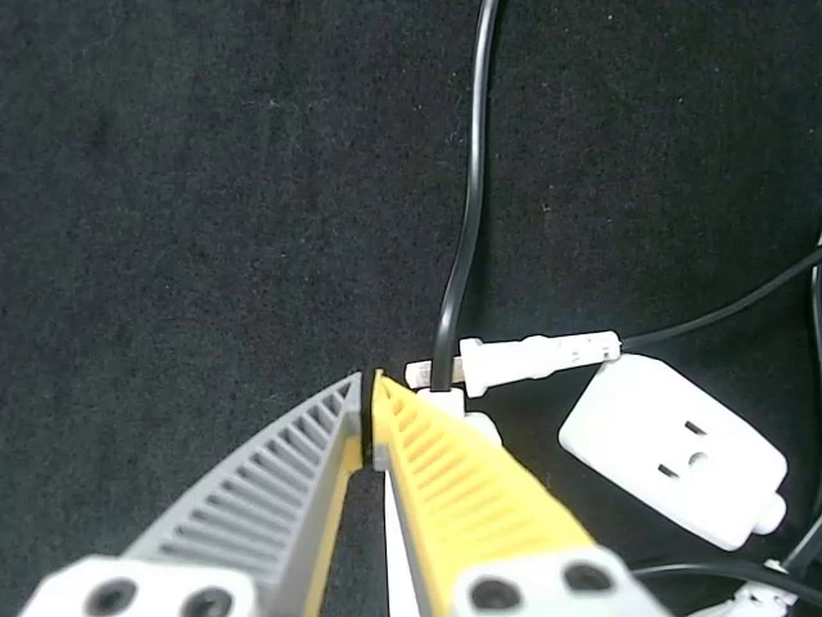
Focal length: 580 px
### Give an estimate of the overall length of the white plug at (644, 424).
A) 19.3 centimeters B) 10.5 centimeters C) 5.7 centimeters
C

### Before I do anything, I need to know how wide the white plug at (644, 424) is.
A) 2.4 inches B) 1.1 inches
B

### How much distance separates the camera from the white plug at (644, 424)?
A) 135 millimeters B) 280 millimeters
A

